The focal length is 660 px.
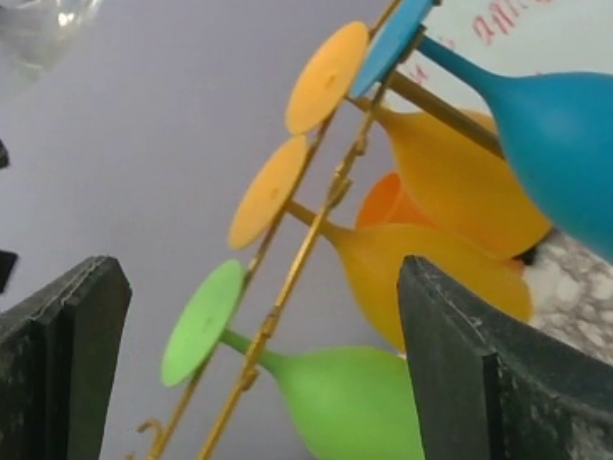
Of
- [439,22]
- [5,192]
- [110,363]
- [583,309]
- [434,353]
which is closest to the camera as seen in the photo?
[434,353]

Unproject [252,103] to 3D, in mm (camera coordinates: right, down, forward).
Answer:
(-69, -162, 832)

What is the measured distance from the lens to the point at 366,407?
1.176ft

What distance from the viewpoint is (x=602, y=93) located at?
0.924 ft

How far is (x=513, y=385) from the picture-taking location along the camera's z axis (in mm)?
78

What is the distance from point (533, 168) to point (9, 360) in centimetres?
26.0

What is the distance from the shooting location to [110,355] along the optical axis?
137 mm

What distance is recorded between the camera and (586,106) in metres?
0.282

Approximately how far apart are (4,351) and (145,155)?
2.392ft

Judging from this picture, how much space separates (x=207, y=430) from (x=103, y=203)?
310 mm

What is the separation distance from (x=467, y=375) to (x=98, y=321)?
0.071 metres

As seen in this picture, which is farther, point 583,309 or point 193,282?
point 193,282

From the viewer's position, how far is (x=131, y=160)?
78.9 centimetres

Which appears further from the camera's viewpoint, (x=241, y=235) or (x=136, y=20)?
(x=136, y=20)

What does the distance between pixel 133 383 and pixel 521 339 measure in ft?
2.516

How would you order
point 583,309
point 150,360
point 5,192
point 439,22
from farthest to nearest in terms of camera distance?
point 150,360 > point 5,192 > point 439,22 > point 583,309

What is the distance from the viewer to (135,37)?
0.783 meters

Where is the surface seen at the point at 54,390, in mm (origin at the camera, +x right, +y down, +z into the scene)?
(-40, 25, 105)

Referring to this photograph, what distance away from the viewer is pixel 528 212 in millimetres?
410

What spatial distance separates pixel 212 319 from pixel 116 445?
1.755 feet

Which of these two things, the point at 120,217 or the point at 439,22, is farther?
the point at 120,217

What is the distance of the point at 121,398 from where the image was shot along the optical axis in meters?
0.799

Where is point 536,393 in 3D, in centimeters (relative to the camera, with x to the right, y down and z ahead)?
(2.5, 1.8, 7.3)
